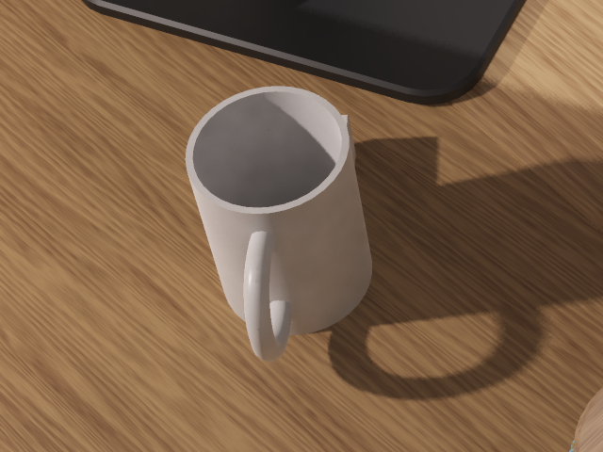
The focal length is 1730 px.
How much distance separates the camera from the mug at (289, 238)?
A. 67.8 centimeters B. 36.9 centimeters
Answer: A
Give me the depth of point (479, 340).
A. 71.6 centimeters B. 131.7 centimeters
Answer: A
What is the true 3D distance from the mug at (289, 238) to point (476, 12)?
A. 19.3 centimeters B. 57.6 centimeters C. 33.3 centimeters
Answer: A
